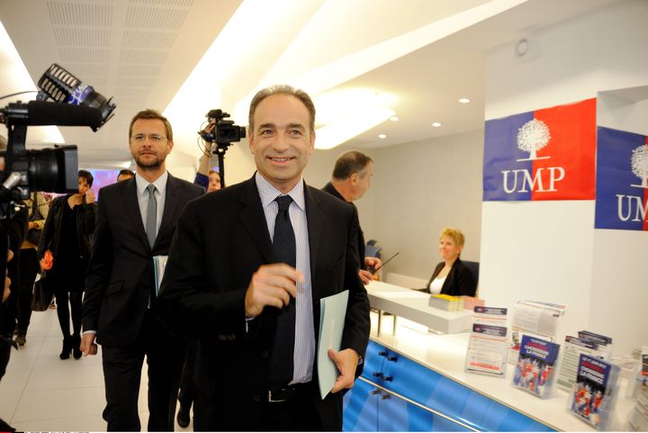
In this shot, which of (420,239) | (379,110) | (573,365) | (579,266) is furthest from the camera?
(420,239)

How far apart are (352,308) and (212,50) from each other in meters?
6.71

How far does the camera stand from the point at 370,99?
256 inches

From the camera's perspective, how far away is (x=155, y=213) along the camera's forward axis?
8.09 feet

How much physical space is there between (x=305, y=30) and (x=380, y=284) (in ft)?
13.2

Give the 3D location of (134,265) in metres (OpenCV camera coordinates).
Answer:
(-0.90, 0.23, 2.35)

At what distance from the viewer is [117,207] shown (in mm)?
2398

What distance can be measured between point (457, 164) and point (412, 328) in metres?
6.12

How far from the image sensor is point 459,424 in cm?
223

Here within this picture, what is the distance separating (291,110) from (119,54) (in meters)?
4.97

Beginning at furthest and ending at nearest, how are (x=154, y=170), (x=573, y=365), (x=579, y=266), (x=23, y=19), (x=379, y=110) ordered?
(x=379, y=110)
(x=23, y=19)
(x=579, y=266)
(x=154, y=170)
(x=573, y=365)

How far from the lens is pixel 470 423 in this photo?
7.15ft

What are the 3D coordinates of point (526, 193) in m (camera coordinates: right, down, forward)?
(1.40, -0.16, 3.43)

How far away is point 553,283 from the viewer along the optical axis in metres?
3.29

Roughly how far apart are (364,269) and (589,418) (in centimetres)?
122

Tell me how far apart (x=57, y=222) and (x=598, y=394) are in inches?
181

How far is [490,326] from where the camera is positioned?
2379 mm

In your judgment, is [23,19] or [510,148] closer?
[510,148]

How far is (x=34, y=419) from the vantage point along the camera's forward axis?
134 inches

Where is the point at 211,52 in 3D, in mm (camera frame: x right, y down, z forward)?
(-1718, -2491, 7535)

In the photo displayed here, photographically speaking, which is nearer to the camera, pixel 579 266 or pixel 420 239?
pixel 579 266

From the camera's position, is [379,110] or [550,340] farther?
[379,110]

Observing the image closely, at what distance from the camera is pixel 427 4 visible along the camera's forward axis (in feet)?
13.5
